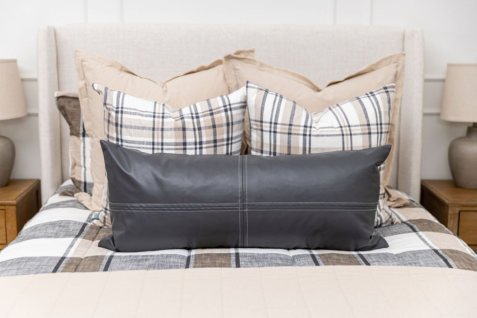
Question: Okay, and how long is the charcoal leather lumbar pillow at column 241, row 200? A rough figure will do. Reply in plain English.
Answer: The object referred to as the charcoal leather lumbar pillow at column 241, row 200 is roughly 0.9 metres long.

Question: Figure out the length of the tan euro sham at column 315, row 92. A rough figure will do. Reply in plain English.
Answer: The true length of the tan euro sham at column 315, row 92, not its pixel size, is 0.7 metres.

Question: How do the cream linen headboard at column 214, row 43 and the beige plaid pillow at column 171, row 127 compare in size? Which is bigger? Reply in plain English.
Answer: Going by longest dimension, the larger of the cream linen headboard at column 214, row 43 and the beige plaid pillow at column 171, row 127 is the cream linen headboard.

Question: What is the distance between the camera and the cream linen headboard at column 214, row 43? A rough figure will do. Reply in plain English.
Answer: The picture puts the cream linen headboard at column 214, row 43 at a depth of 2.9 metres.

